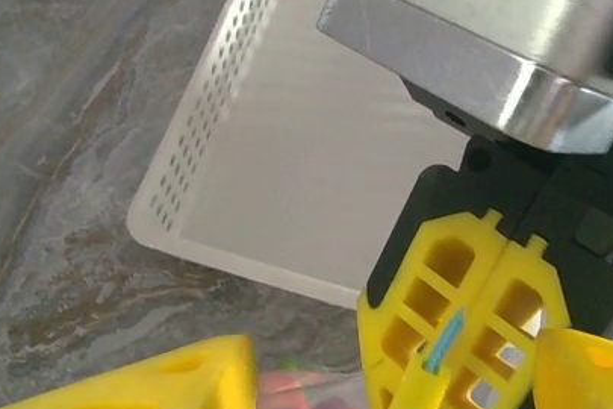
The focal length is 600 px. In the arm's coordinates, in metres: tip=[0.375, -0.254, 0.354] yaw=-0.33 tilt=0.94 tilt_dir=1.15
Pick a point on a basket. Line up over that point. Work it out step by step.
Basket: at (291, 156)
Spot straight below the gripper: (365, 396)
Gap right in the image ≈ -0.040 m
Gap up in the image ≈ 0.197 m
Image right, in the arm's axes = (cos(yaw), sin(yaw)) = (cos(-0.33), sin(-0.33)) = (0.946, -0.324)
Image up, in the arm's axes = (-sin(yaw), cos(yaw)) = (0.324, 0.946)
Move = gap right × image right + gap up × image up = -0.040 × (0.946, -0.324) + 0.197 × (0.324, 0.946) = (0.026, 0.199) m
Target = tip + move = (0.375, -0.254) + (0.026, 0.199) = (0.401, -0.055) m
Distance to move = √(0.026² + 0.199²) = 0.201 m
Lined up to begin with (within 0.02 m)? 0.201 ≥ 0.02, so no
